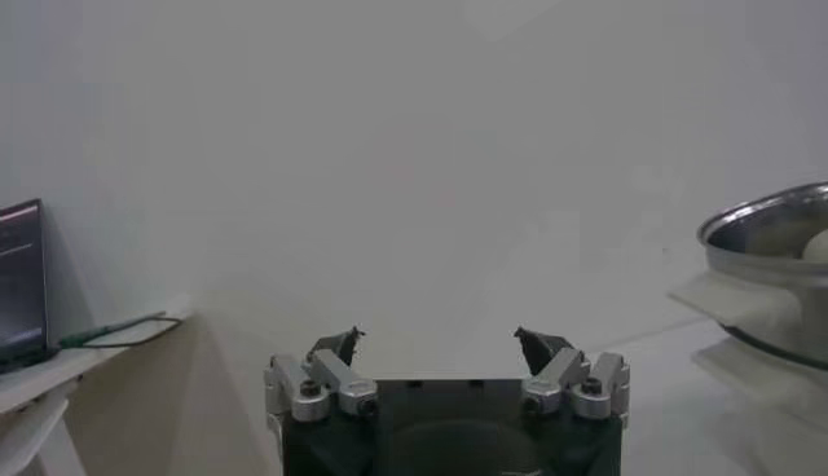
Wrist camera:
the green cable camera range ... 59.7 centimetres.
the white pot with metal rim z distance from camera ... 28.7 centimetres.
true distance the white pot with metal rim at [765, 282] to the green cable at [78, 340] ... 78.9 centimetres.
